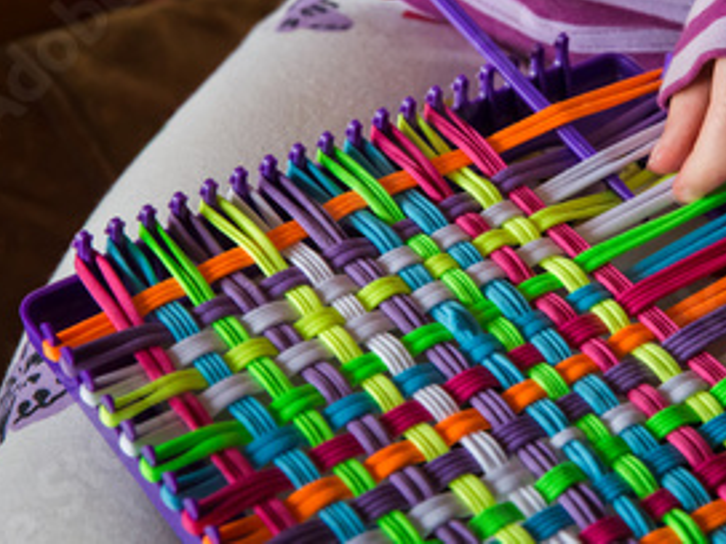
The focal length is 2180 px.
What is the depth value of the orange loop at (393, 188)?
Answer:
about 50.2 centimetres
